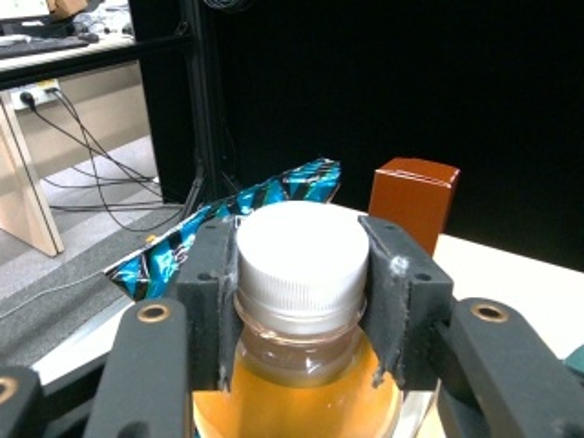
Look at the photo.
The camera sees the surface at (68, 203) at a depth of 188 cm.
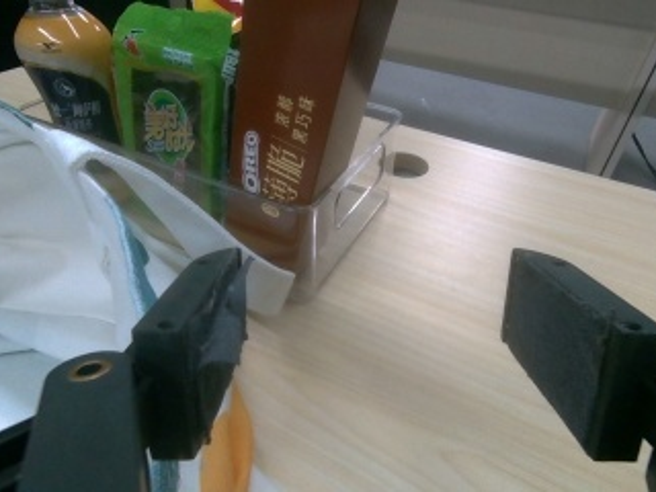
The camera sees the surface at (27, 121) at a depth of 16 cm.
